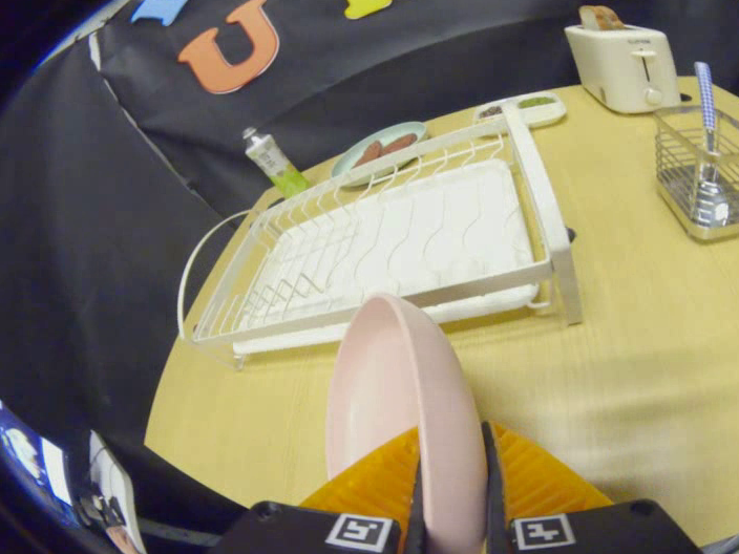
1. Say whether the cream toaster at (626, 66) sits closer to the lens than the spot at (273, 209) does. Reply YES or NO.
YES
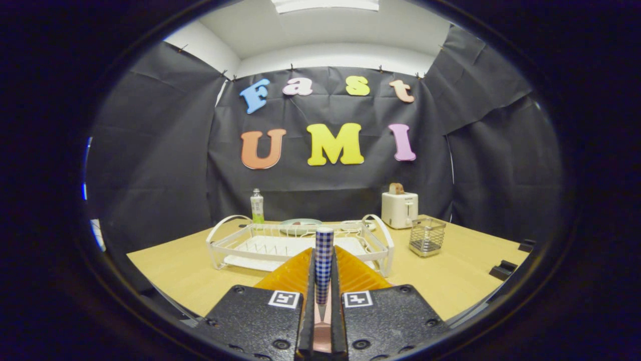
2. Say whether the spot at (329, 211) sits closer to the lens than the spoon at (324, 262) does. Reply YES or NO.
NO
